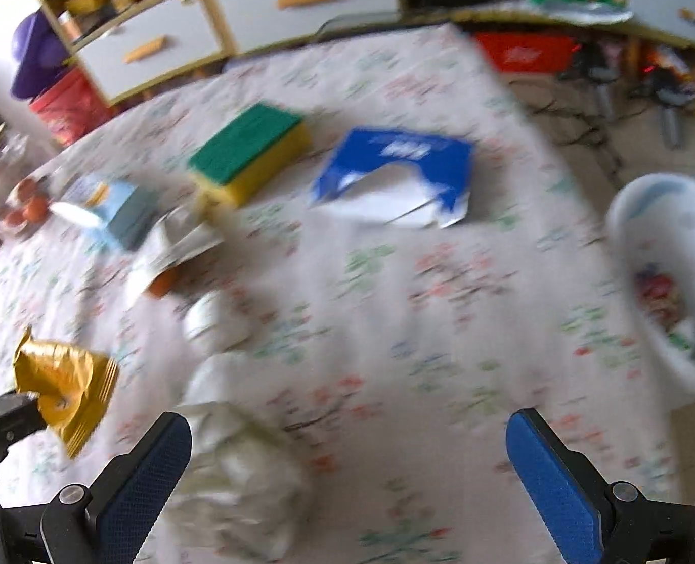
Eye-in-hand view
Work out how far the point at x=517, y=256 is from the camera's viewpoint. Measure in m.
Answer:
0.190
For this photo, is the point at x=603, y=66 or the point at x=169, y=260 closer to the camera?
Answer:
point at x=169, y=260
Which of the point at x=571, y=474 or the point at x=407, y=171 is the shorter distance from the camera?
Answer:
point at x=571, y=474
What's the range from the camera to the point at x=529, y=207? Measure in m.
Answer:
0.203
